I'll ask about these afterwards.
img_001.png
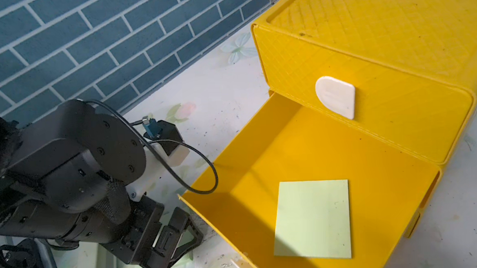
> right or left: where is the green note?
right
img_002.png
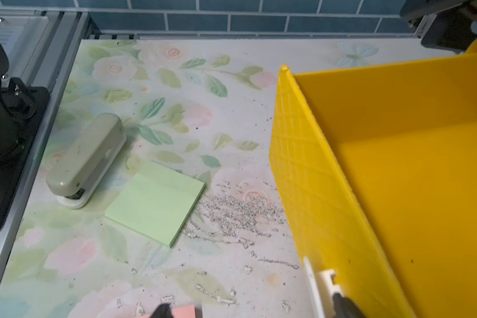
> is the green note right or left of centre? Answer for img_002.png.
left
